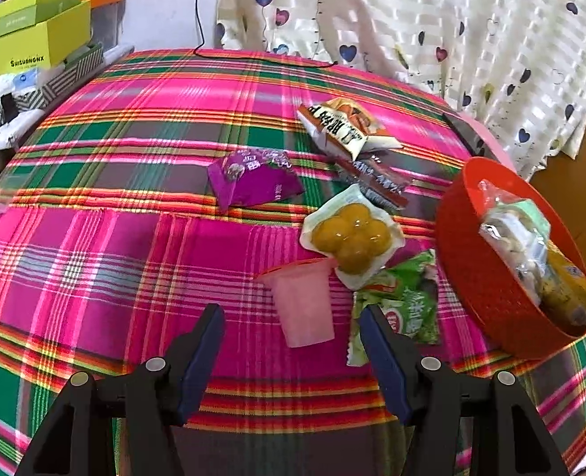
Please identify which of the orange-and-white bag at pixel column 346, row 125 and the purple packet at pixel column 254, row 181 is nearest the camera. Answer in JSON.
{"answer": "purple packet"}
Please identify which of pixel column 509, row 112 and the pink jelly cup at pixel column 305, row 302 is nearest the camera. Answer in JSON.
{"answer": "pink jelly cup at pixel column 305, row 302"}
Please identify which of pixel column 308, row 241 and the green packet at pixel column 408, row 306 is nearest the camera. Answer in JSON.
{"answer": "green packet at pixel column 408, row 306"}
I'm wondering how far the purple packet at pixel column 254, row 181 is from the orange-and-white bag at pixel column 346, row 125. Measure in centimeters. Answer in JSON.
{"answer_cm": 10.1}
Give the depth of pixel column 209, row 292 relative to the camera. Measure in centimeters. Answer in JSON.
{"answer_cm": 15.6}
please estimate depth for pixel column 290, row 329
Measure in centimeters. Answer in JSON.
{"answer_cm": 13.7}
